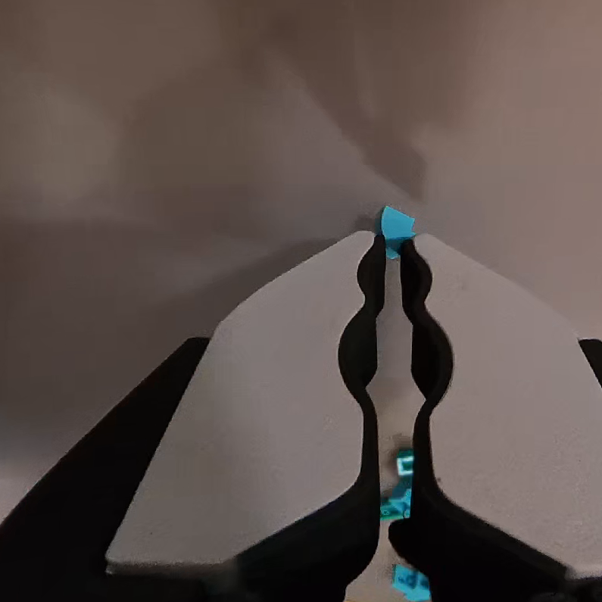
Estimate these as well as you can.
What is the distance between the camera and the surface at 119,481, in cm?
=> roughly 7.9 centimeters
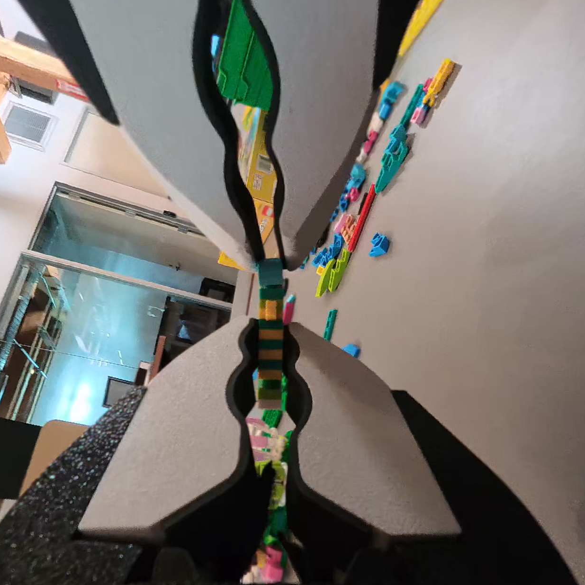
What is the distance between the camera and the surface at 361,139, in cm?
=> roughly 10.4 centimeters
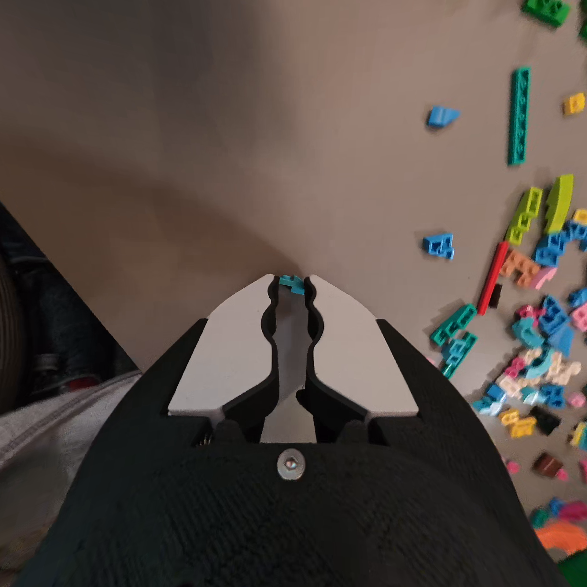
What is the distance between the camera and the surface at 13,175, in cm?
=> roughly 12.5 centimeters
